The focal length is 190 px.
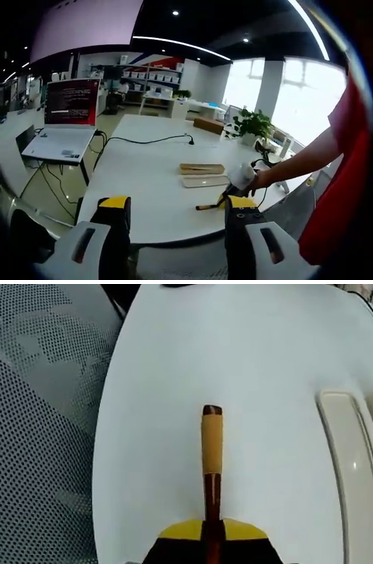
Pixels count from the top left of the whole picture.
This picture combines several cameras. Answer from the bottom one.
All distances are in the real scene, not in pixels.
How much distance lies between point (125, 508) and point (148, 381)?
0.11 metres

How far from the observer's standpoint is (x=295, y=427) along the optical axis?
0.14 m

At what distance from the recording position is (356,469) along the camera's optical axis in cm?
11.5

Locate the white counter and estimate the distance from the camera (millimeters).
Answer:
(271, 344), 184 millimeters

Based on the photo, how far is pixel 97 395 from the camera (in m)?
0.21

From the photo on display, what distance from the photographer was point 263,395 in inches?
6.17

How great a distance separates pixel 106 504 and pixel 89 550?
64 millimetres

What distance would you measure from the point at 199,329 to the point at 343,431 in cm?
19.1

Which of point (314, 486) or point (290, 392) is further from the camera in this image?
point (290, 392)

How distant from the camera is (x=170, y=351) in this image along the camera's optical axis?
19.1 cm

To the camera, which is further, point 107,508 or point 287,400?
point 287,400

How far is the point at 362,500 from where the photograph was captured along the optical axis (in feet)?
0.33

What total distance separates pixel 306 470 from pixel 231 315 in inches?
8.09

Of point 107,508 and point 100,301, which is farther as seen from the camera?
point 100,301

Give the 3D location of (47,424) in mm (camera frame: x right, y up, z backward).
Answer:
(-131, 2, -142)

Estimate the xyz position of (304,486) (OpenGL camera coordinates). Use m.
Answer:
(0.090, -0.048, -0.118)

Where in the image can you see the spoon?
[211, 462]

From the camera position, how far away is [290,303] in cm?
23.1

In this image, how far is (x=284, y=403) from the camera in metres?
0.15
